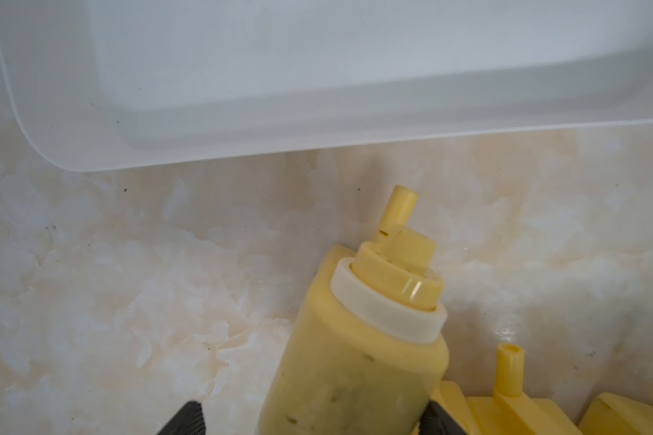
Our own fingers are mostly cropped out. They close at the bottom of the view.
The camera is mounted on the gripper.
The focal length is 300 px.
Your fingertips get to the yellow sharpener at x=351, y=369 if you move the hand 1.0 cm to the right, 2.7 cm up and 0.6 cm back.
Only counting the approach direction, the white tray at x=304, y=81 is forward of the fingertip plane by 9.4 cm.
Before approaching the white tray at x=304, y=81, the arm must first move 0.4 cm to the left and 9.1 cm up.
